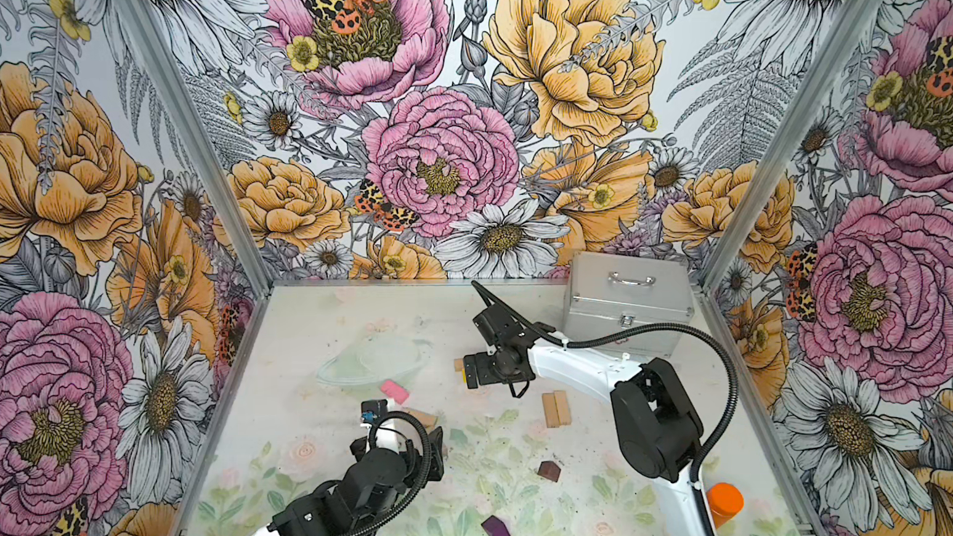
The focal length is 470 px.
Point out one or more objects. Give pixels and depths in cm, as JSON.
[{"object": "purple wood block", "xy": [496, 530], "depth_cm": 83.0}, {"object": "dark brown wood block", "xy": [548, 469], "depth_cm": 89.8}]
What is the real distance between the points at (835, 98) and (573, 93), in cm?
47.2
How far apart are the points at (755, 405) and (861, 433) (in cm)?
25.7
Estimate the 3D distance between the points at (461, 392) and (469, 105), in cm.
59.1
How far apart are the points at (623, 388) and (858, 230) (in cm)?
58.3
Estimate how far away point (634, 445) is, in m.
0.58
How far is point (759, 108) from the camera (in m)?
0.93
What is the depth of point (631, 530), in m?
0.84
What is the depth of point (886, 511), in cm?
75.8
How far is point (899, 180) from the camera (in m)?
0.73
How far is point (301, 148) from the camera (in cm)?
99.0
